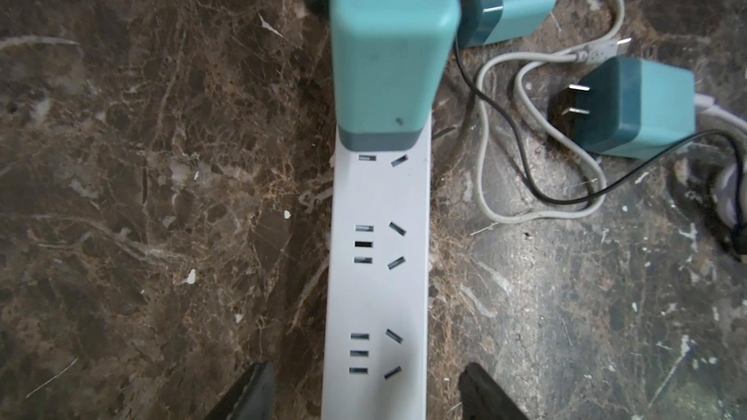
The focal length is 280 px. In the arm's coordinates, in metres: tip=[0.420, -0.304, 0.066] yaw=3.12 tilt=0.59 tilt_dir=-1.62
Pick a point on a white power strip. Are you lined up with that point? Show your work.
White power strip: at (375, 344)
Going straight down, the gripper lands at: (364, 354)
Offset right in the picture ≈ 0.005 m
Offset up in the picture ≈ 0.003 m
Picture right, in the arm's axes = (cos(yaw), sin(yaw)) = (cos(3.12), sin(3.12)) = (-1.000, 0.022)
Picture up, in the arm's axes = (-sin(yaw), cos(yaw)) = (-0.022, -1.000)
Move = offset right × picture right + offset up × picture up = 0.005 × (-1.000, 0.022) + 0.003 × (-0.022, -1.000) = (-0.005, -0.003) m
Target = tip + move = (0.420, -0.304) + (-0.005, -0.003) = (0.415, -0.307) m
Length of the move = √((-0.005)² + (-0.003)²) = 0.006 m
Lined up (within 0.02 m)? 0.006 < 0.02, so yes
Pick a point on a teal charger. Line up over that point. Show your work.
Teal charger: at (395, 7)
Going straight down, the gripper lands at: (364, 354)
Offset right in the picture ≈ 0.005 m
Offset up in the picture ≈ 0.081 m
Picture right, in the arm's axes = (cos(yaw), sin(yaw)) = (cos(3.12), sin(3.12)) = (-1.000, 0.022)
Picture up, in the arm's axes = (-sin(yaw), cos(yaw)) = (-0.022, -1.000)
Move = offset right × picture right + offset up × picture up = 0.005 × (-1.000, 0.022) + 0.081 × (-0.022, -1.000) = (-0.007, -0.081) m
Target = tip + move = (0.420, -0.304) + (-0.007, -0.081) = (0.413, -0.385) m
Length of the move = √((-0.007)² + (-0.081)²) = 0.081 m
Lined up already (within 0.02 m)? 0.081 ≥ 0.02, so no
